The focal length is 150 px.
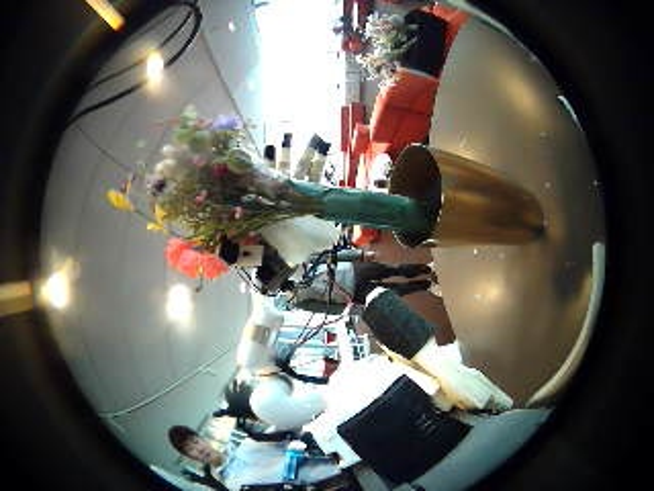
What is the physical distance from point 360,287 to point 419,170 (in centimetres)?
110.4

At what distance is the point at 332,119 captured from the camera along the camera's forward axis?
387.2cm

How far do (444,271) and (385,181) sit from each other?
4.531 feet

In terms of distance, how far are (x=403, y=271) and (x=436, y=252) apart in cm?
87.8

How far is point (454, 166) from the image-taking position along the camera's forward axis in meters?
0.092

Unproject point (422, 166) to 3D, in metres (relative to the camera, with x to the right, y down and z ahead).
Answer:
(0.115, -0.087, 0.149)

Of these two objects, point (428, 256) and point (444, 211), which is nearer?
point (444, 211)

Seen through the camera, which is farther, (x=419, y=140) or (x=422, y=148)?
(x=419, y=140)

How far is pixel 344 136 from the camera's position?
158.83 inches

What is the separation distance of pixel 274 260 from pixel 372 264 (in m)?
1.082

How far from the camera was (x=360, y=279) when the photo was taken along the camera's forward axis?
1148 millimetres

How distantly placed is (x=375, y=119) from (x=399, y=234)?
63.30 inches

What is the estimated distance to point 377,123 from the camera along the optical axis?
1.193 metres

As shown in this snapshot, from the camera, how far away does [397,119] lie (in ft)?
3.607

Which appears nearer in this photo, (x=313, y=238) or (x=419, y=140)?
(x=313, y=238)

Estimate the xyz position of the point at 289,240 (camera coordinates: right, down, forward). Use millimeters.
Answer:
(-40, -2, 183)

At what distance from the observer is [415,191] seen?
0.177 meters

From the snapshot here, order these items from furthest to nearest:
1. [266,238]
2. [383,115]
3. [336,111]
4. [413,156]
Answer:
[336,111] → [383,115] → [266,238] → [413,156]

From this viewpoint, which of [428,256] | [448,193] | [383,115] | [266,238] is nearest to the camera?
[448,193]

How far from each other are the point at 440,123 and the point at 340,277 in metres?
1.074

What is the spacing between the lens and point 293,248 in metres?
0.184

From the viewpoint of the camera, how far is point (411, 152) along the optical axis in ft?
0.437

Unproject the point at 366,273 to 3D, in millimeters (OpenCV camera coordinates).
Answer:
(341, 242, 1159)
